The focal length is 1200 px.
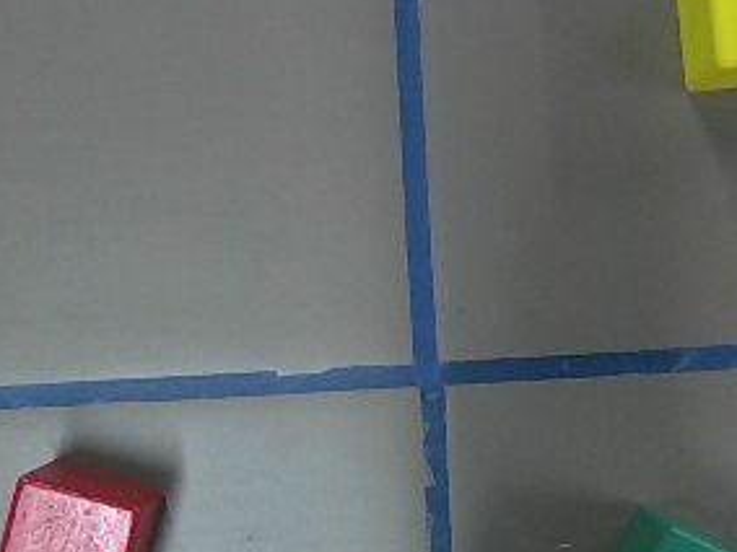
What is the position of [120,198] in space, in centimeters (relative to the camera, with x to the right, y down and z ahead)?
(-10.3, -3.2, 49.9)

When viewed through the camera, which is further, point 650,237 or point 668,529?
point 650,237

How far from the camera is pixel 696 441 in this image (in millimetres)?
494

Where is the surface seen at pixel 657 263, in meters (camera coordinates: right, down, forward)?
(0.117, -0.005, 0.497)

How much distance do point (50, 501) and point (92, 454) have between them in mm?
50

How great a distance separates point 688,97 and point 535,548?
7.60 inches

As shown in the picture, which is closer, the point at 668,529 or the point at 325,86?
the point at 668,529

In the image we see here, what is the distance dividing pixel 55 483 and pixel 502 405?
18.2 cm

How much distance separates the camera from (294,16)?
50.1 cm

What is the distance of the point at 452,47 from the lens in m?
0.500

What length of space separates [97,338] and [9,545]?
0.095 m

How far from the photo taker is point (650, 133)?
1.636 ft

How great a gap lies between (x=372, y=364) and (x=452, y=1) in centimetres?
15.0

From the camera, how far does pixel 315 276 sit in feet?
1.633

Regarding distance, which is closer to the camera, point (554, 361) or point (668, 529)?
point (668, 529)

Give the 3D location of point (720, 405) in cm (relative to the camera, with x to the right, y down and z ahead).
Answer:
(14.3, 5.3, 49.5)

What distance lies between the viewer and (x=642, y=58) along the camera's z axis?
0.500 meters

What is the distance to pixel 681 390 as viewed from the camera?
0.495m

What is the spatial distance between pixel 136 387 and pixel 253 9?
0.533 feet

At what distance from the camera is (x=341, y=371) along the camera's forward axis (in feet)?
1.629

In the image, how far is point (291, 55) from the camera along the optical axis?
19.71 inches
